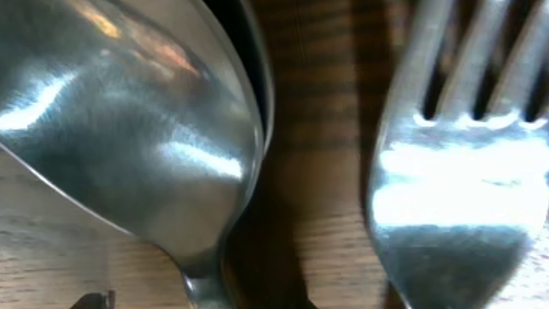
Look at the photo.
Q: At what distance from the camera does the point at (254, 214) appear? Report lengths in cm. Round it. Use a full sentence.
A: In this image, the depth of the point at (254, 214) is roughly 9 centimetres.
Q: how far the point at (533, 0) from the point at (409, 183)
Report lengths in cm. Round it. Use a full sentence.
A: The Euclidean distance from the point at (533, 0) to the point at (409, 183) measures 3 centimetres.
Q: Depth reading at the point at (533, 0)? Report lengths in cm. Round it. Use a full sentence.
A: From where the picture was taken, the point at (533, 0) is about 7 centimetres away.
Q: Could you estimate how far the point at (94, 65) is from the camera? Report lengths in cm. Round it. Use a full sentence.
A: In camera coordinates, the point at (94, 65) has a depth of 7 centimetres.
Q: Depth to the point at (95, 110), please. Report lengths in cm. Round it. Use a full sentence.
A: The camera's distance to the point at (95, 110) comes out to 8 centimetres.
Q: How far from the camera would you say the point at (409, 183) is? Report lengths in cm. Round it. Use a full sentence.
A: The z-distance from the camera to the point at (409, 183) is 8 centimetres.
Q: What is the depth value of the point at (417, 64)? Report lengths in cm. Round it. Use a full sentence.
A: The camera is separated from the point at (417, 64) by 8 centimetres.
